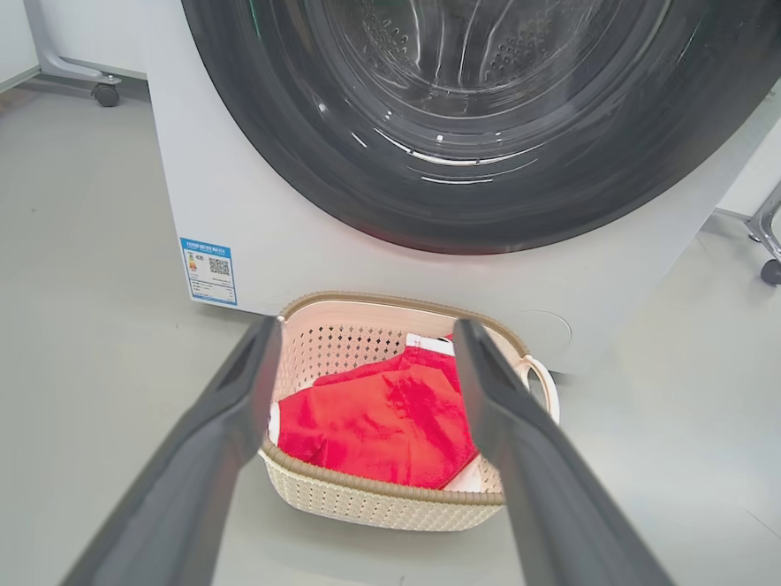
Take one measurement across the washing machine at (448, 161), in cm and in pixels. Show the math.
Actual size ≈ 57.5 cm
Edge pixels: (163, 161), (746, 161)
Size in pixels = 746 - 163 = 583 px
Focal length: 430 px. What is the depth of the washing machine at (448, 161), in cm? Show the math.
Depth = focal length × actual size / size in pixels = 430 × 57.5 / 583 = 42.4 cm
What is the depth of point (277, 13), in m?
0.357
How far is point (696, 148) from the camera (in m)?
0.346
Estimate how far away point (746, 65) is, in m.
0.305
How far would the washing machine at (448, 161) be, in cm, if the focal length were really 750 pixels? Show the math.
Depth = focal length × actual size / size in pixels = 750 × 57.5 / 583 = 74.0 cm
